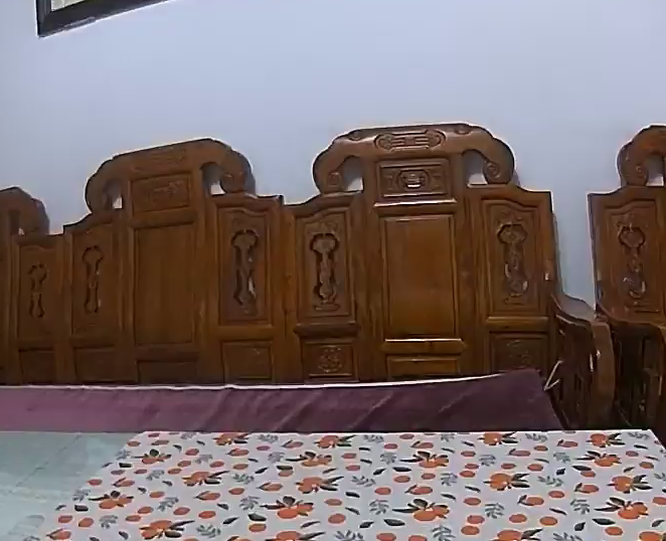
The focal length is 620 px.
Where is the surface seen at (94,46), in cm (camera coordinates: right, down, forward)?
(-72.2, -73.2, 176.3)

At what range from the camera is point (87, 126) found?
179.6cm

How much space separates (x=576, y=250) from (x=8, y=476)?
1408mm

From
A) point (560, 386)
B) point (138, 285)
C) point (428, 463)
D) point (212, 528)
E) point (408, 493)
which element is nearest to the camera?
point (212, 528)

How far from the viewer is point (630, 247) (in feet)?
4.82

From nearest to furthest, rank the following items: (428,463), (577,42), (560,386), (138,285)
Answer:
1. (428,463)
2. (560,386)
3. (577,42)
4. (138,285)

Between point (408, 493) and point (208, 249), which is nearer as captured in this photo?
point (408, 493)

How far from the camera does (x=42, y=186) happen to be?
184.7 cm

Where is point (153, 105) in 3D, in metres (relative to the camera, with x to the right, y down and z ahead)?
(-0.517, -0.507, 1.748)

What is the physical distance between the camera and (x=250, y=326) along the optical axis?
5.374 ft

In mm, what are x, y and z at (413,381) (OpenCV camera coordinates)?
(199, 268, 1490)

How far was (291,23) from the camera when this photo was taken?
64.84 inches

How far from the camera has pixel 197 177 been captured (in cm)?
170.4

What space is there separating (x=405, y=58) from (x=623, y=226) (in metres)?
0.71

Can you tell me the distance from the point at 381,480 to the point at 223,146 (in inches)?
45.98

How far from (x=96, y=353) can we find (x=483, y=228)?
1.15m

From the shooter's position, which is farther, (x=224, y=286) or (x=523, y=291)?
(x=224, y=286)

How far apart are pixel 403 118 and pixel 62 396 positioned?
3.942 feet

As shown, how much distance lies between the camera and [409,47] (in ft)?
5.23

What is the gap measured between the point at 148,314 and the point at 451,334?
837mm

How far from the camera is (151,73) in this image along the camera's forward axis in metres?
1.74

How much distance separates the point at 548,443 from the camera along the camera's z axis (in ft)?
2.75

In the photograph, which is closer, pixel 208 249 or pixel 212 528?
pixel 212 528
